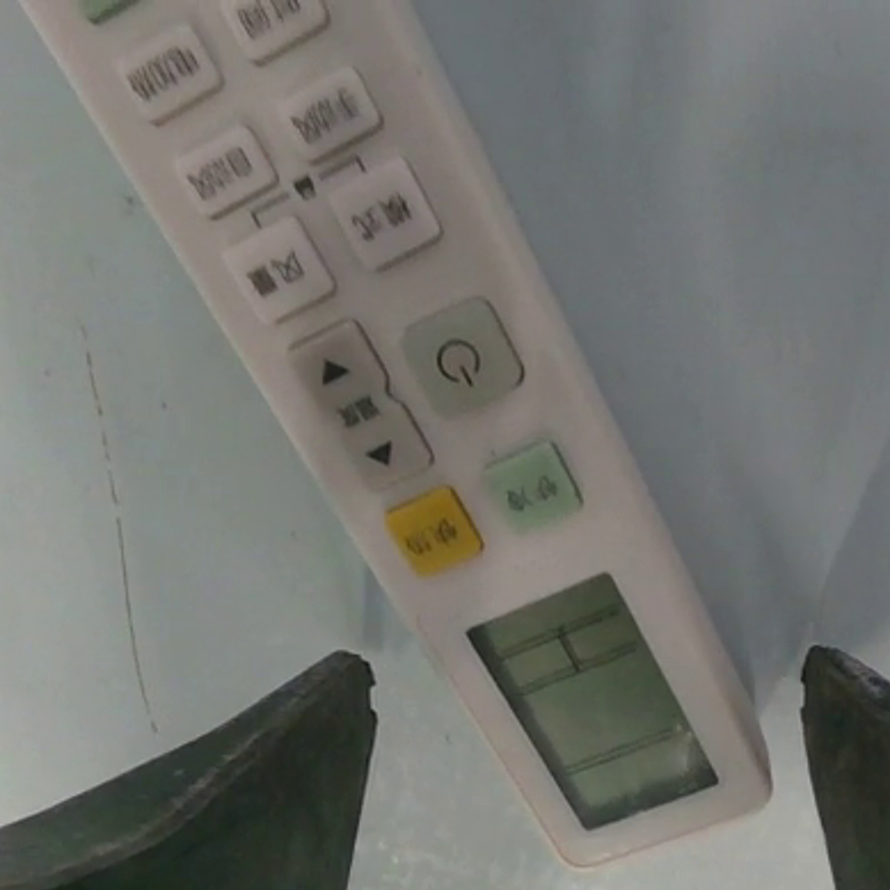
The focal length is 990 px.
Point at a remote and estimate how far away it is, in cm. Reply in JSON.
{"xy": [275, 108], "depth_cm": 10.6}
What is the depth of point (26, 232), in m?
0.131
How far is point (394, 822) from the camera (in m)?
0.170
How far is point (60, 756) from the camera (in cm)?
16.6
